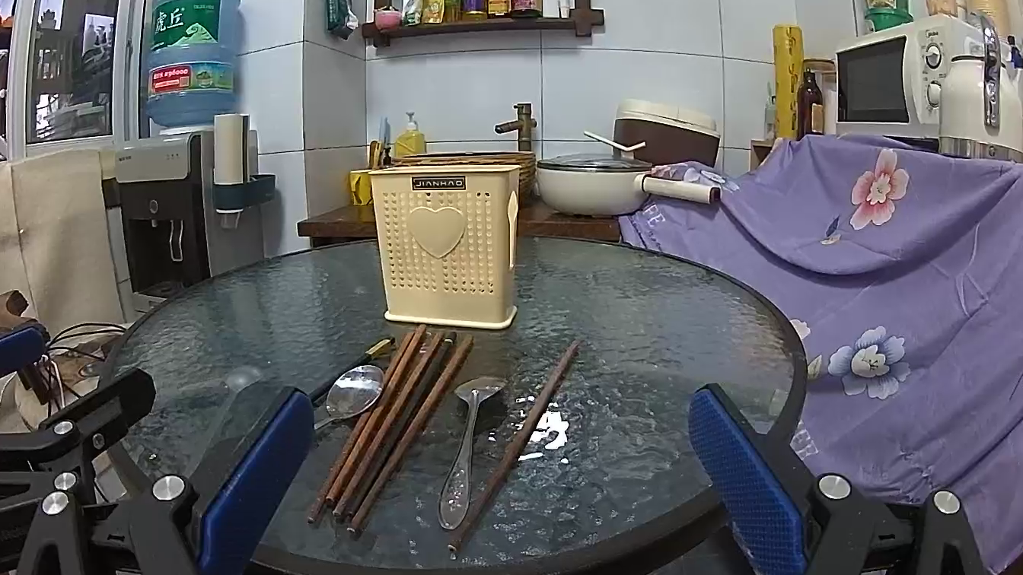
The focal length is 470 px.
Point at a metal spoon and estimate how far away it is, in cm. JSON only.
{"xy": [454, 497], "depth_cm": 22.9}
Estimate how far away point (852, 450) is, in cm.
48.0
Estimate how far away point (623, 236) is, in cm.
100.2
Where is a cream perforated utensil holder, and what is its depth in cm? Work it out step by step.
Position in the image: (446, 223)
Opposite edges: (379, 245), (514, 246)
Span in pixels = √((514 − 379)² + (246 − 245)²) = 135 px
Real span ≈ 13.4 cm
Depth = focal length × real span / span in pixels = 470 × 13.4 / 135 = 46.7 cm
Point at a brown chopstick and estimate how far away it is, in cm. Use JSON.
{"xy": [522, 435], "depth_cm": 28.3}
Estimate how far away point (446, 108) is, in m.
1.459
